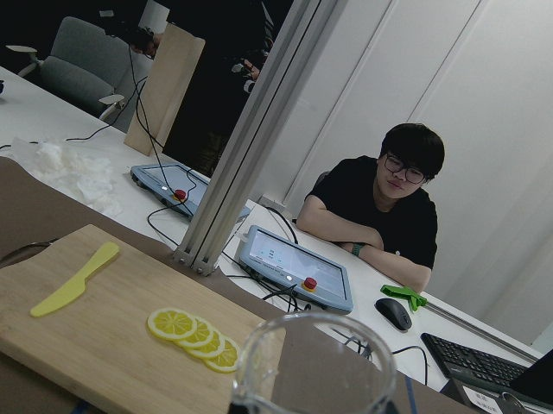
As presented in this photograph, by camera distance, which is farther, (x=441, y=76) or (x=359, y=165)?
(x=441, y=76)

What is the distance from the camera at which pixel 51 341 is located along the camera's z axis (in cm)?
39.5

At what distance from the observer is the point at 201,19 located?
1.130 m

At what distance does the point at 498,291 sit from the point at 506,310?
0.122m

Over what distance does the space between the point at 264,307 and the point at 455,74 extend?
82.86 inches

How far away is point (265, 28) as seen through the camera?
3.688ft

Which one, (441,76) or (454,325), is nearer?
(454,325)

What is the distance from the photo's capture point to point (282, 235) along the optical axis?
47.46 inches

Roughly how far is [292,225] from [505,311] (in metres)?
1.595

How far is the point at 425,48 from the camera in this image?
2227mm

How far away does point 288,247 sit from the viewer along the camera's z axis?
42.72 inches

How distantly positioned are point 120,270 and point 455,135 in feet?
7.391

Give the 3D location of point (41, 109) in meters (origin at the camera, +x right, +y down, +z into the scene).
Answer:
(-0.712, -0.291, 1.201)

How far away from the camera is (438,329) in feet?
3.726

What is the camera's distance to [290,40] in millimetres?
521

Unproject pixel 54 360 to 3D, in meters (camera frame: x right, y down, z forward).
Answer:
(-0.213, 0.148, 0.379)

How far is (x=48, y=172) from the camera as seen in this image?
0.836m

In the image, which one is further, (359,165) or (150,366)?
(359,165)

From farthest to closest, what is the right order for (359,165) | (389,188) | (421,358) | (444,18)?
(444,18)
(359,165)
(389,188)
(421,358)

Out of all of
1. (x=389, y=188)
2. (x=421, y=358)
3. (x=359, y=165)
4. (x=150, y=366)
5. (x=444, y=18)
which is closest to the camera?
(x=150, y=366)

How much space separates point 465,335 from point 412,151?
1.885ft

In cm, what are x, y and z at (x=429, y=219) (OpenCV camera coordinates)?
(51.4, 4.7, 135.7)

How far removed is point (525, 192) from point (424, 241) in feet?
4.741
